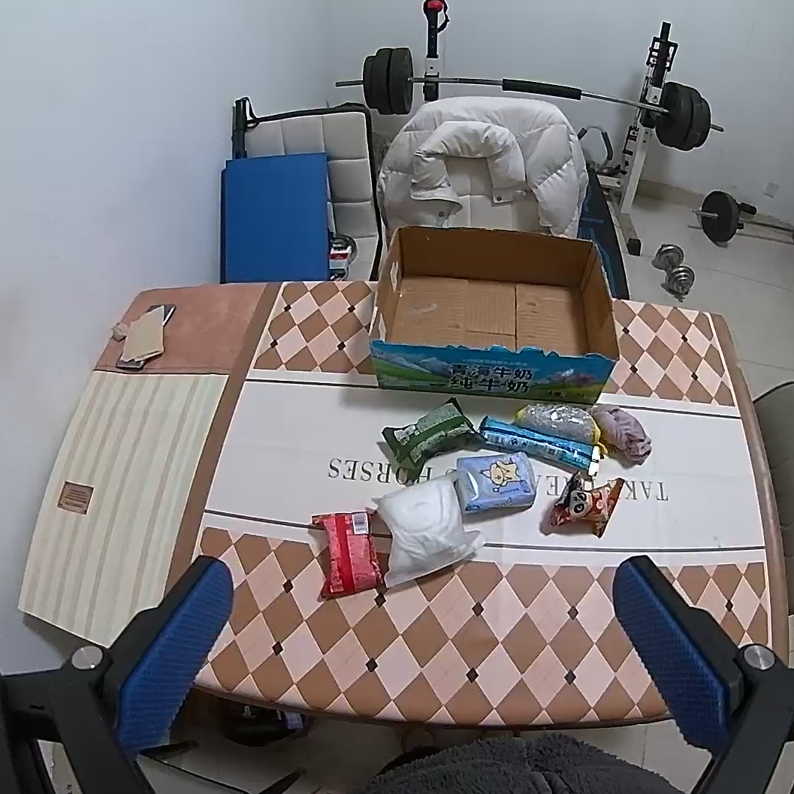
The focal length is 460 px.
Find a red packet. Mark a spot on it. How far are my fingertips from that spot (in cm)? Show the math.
Where the fingertips would meet: pixel (420, 543), depth ≈ 13.1 cm
Red packet: pixel (348, 553), depth ≈ 52.8 cm
Ahead = object depth − fingertip depth = 52.8 − 13.1 = 39.7 cm
Right of the fingertips ≈ -8.6 cm
Down from the fingertips ≈ 11.9 cm
Distance = √(ahead² + right² + down²) = √(39.7² + (-8.6)² + 11.9²) = 42.3 cm
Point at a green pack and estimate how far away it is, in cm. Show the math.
Pixel: (430, 433)
Edges: (390, 460), (467, 418)
Size in the image = √((467 − 390)² + (460 − 418)²) = 88 px
Real size ≈ 11.5 cm
Distance from the camera = focal length × real size / size in the image = 460 × 11.5 / 88 = 60.1 cm
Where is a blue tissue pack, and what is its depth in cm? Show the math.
Pixel: (497, 484)
Edges: (457, 488), (536, 478)
Size in the image = √((536 − 457)² + (488 − 478)²) = 80 px
Real size ≈ 10.2 cm
Distance from the camera = focal length × real size / size in the image = 460 × 10.2 / 80 = 58.6 cm
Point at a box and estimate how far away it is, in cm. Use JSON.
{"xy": [493, 363], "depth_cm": 59.3}
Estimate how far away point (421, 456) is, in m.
0.586
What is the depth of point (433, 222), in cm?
122.5
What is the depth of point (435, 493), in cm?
53.9
